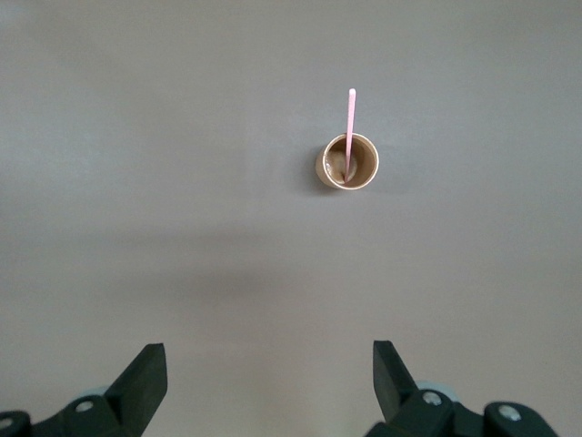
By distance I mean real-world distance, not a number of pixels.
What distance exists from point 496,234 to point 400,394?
0.628 metres

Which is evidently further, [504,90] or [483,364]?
[483,364]

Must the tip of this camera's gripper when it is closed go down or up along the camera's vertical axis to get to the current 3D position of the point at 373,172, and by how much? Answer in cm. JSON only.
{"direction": "up", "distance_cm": 13.1}

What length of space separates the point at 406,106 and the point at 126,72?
19.38 inches

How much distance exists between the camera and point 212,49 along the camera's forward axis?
60.3cm

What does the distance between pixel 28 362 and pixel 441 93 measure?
91.1cm

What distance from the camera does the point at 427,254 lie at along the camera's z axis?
64.5 cm

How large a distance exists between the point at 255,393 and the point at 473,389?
0.421 m

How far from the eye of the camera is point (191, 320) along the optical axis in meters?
0.657

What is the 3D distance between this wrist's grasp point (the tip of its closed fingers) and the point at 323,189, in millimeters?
486

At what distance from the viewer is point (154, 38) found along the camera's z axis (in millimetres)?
600

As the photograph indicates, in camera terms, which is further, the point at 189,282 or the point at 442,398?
the point at 189,282

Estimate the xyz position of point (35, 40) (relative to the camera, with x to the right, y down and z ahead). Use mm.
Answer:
(-443, -308, 600)

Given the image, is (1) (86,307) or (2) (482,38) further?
(1) (86,307)

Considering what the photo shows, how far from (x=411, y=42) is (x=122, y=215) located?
595 millimetres

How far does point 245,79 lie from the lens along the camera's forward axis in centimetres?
60.9

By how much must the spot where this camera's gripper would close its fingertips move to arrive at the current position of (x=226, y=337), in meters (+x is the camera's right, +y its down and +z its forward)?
(-0.114, 0.161, 0.498)

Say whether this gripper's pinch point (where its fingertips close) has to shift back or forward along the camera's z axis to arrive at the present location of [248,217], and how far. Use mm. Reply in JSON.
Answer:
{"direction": "forward", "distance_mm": 473}

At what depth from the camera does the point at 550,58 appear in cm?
60.5

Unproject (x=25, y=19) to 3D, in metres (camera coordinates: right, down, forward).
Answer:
(-0.456, -0.341, 0.596)

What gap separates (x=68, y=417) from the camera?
99 mm

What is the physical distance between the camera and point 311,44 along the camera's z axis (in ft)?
1.978

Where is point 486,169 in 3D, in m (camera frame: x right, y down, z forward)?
(0.346, -0.090, 0.627)

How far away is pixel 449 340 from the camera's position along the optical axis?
0.663 metres

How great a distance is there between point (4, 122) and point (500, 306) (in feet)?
3.154
